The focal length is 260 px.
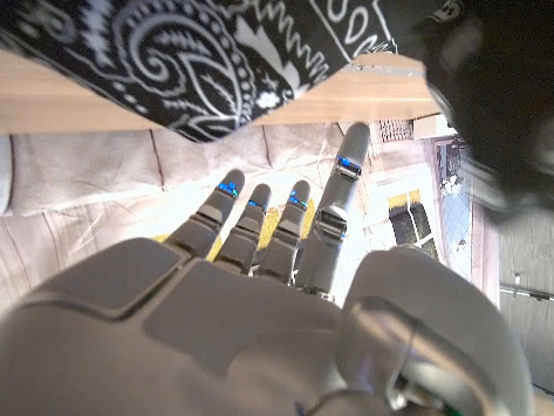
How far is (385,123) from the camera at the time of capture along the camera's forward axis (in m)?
0.616

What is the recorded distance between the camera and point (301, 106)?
0.383 metres

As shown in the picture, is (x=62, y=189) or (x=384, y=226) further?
(x=384, y=226)

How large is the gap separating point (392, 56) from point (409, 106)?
282mm

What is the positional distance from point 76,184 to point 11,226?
9.3 cm

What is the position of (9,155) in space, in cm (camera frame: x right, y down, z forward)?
(-35.2, -6.4, 38.3)

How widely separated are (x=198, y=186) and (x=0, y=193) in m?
0.247

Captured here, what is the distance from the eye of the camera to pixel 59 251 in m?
0.408

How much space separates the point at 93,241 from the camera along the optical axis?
0.416 metres

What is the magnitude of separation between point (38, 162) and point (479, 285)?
3.600ft

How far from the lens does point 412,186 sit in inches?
25.40

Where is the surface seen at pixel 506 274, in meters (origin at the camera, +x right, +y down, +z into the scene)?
(1.429, 0.384, 1.482)

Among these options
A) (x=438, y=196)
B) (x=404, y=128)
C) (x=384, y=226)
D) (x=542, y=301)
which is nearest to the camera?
(x=384, y=226)

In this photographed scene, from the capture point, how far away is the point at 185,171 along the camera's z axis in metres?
0.453

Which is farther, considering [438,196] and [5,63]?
[438,196]

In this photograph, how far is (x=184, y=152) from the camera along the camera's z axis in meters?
0.452

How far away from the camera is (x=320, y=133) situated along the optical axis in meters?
0.540

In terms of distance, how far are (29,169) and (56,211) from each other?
0.195 ft

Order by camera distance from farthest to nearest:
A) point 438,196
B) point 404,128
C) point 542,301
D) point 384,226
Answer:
point 542,301 → point 438,196 → point 404,128 → point 384,226

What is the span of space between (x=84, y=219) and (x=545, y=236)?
2025mm

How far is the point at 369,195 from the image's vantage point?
567mm

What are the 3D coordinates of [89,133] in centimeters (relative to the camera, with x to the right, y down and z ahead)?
(-27.3, -10.1, 41.3)

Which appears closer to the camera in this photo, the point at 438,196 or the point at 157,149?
the point at 157,149
